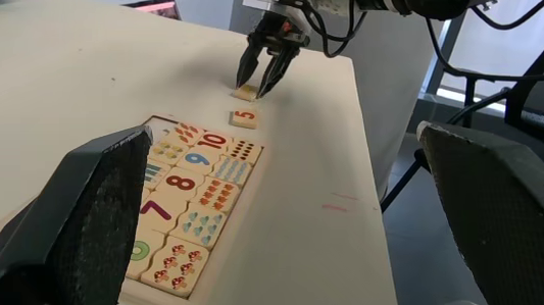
**Question:** How wide do my fingers need to spread to hold the tile at (178, 264)? Report lengths in centimeters. Leave out the unit.
**Answer:** 3

**Question:** Range to the puzzle board? Report lengths in centimeters. Leave out the unit.
**Answer:** 31

**Question:** How far does the camera sit from the tile at (178, 264)? Report lengths in centimeters. Leave out the unit.
**Answer:** 22

